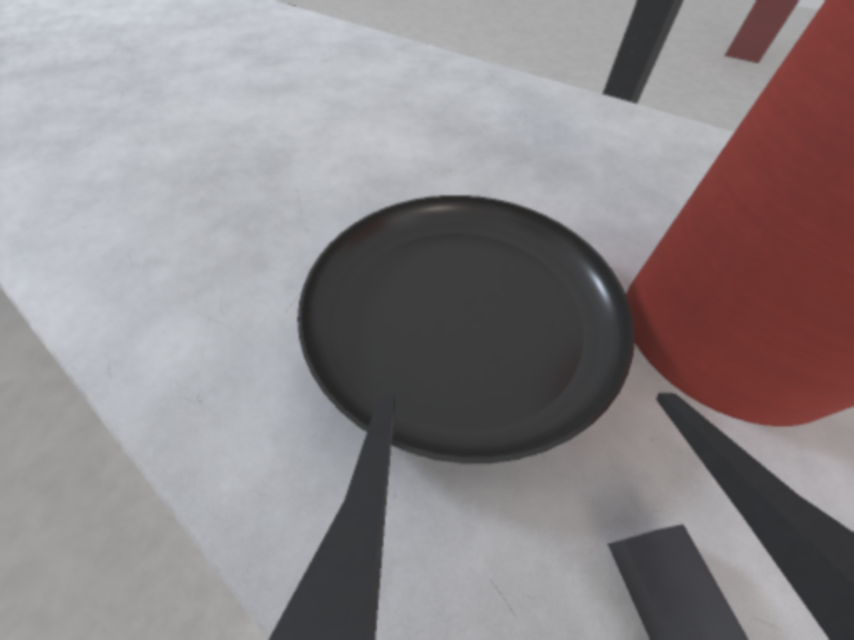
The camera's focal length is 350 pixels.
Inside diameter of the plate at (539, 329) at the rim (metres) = 0.18
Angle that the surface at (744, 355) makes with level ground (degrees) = 89
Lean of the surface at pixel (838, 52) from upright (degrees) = 0
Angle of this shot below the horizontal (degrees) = 54
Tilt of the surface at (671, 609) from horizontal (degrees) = 0
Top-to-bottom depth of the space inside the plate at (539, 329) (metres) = 0.02
